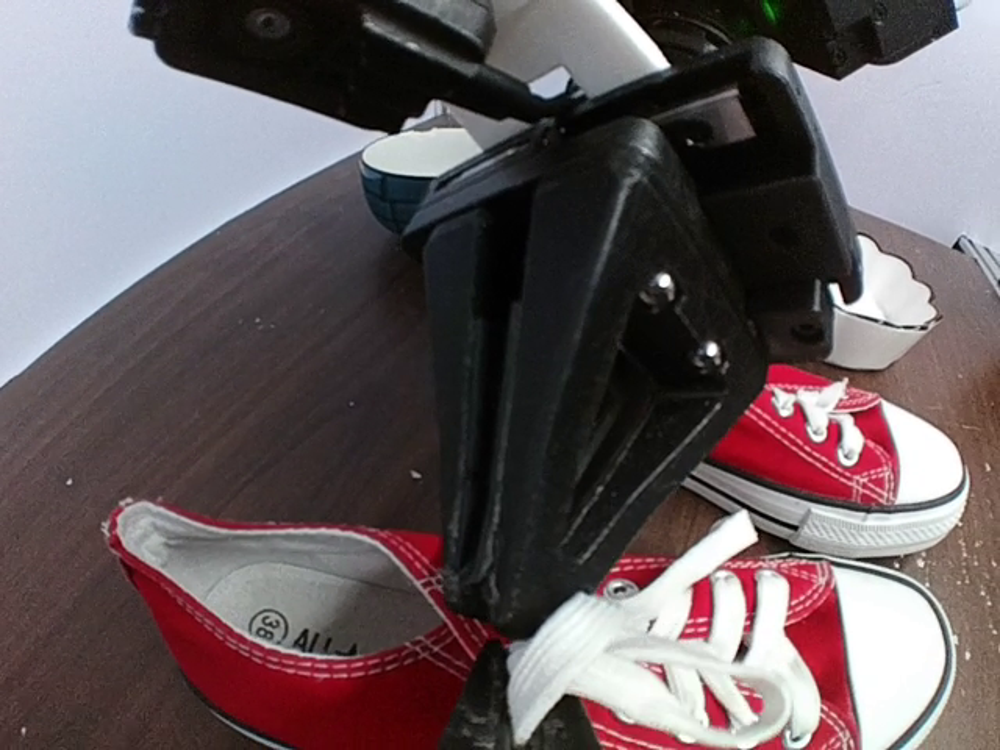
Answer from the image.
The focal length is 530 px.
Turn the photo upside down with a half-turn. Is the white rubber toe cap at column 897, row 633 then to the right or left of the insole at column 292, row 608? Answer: left
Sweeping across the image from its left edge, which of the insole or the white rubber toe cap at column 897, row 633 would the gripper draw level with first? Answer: the insole
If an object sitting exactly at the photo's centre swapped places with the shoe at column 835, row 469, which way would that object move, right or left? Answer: right
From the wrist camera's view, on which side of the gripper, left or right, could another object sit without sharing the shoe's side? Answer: left
